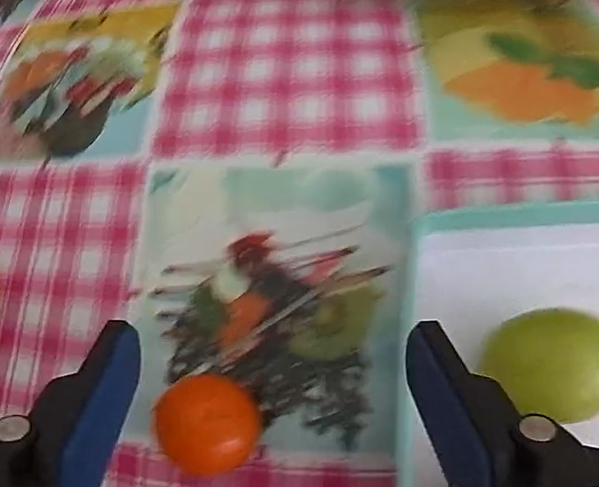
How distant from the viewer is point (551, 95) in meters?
0.207

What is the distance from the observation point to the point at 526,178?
0.193 metres

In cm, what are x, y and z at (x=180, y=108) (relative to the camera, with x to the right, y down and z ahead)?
(-5.7, -6.5, 23.2)

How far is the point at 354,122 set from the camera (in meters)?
0.214

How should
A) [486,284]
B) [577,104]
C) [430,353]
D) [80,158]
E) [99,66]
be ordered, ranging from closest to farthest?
1. [430,353]
2. [486,284]
3. [577,104]
4. [80,158]
5. [99,66]

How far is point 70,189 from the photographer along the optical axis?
0.225 metres

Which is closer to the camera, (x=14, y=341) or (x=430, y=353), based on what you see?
(x=430, y=353)

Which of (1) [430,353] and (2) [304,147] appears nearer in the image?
(1) [430,353]

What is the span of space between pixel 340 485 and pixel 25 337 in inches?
5.83

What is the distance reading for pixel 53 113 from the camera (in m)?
0.244

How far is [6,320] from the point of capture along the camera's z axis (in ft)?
0.672

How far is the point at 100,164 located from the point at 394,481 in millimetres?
189

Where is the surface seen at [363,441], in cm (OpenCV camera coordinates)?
(2.4, 7.1, 17.0)

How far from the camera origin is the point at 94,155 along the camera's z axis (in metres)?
0.229

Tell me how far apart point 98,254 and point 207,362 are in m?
0.071

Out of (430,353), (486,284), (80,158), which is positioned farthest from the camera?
(80,158)

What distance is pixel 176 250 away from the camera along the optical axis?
20.7 centimetres

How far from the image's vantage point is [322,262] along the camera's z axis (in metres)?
0.198

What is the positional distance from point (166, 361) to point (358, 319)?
3.01 inches

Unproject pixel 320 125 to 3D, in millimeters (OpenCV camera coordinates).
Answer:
(9, -51, 216)

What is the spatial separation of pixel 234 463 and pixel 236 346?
0.159 feet

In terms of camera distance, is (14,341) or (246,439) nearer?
(246,439)

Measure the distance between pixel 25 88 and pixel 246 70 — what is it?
0.137 m
